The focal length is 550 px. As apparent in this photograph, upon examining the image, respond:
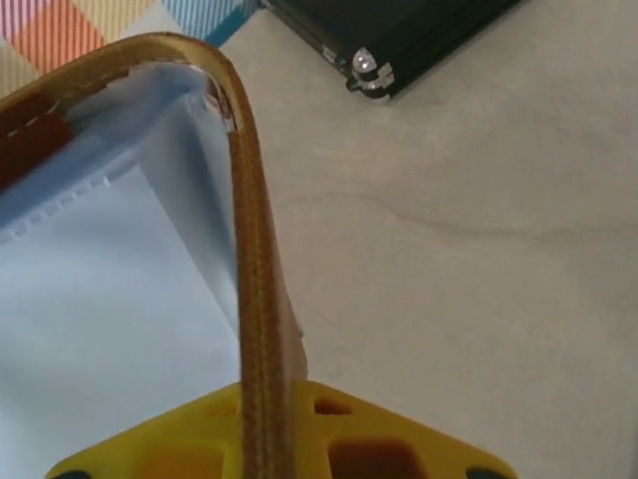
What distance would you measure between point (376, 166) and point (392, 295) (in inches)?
4.99

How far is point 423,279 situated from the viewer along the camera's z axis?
427 millimetres

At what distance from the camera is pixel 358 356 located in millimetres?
417

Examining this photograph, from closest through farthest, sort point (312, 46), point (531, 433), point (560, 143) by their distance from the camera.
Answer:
1. point (531, 433)
2. point (560, 143)
3. point (312, 46)

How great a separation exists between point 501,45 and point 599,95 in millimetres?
106

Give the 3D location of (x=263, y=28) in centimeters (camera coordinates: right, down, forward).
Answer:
(-7.0, -26.6, 67.5)

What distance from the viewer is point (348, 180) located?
1.647ft

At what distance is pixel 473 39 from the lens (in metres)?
0.529

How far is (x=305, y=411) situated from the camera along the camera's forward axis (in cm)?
7.9

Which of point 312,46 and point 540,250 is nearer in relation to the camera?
point 540,250

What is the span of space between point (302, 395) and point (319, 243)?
1.303ft

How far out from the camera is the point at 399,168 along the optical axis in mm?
486

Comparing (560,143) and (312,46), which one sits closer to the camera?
(560,143)

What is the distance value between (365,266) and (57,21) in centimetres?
47.2

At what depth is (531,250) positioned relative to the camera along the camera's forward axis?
0.407m

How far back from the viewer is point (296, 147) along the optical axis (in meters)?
0.548

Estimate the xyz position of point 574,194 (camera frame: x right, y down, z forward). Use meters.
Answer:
(0.185, -0.033, 0.416)

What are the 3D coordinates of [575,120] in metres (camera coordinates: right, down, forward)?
(0.202, -0.094, 0.445)

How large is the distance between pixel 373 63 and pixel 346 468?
450 millimetres

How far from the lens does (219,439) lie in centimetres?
7.2

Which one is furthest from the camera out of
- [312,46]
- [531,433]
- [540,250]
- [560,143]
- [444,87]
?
[312,46]

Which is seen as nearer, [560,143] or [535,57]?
[560,143]
